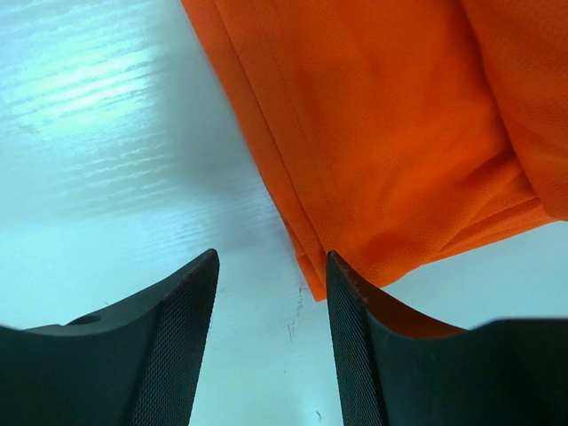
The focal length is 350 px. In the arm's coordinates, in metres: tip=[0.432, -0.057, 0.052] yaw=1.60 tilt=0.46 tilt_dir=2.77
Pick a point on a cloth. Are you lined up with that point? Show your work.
Cloth: at (403, 123)
Going straight down, the gripper lands at: (259, 216)
Gap right in the picture ≈ 0.069 m
Gap up in the picture ≈ 0.048 m
Picture right, in the arm's axes = (cos(yaw), sin(yaw)) = (cos(1.60), sin(1.60)) = (-0.029, 1.000)
Picture up, in the arm's axes = (-sin(yaw), cos(yaw)) = (-1.000, -0.029)
Move = gap right × picture right + gap up × picture up = 0.069 × (-0.029, 1.000) + 0.048 × (-1.000, -0.029) = (-0.050, 0.068) m
Target = tip + move = (0.432, -0.057) + (-0.050, 0.068) = (0.382, 0.011) m
Length of the move = √((-0.050)² + 0.068²) = 0.084 m
Lined up (within 0.02 m)? 0.084 ≥ 0.02, so no
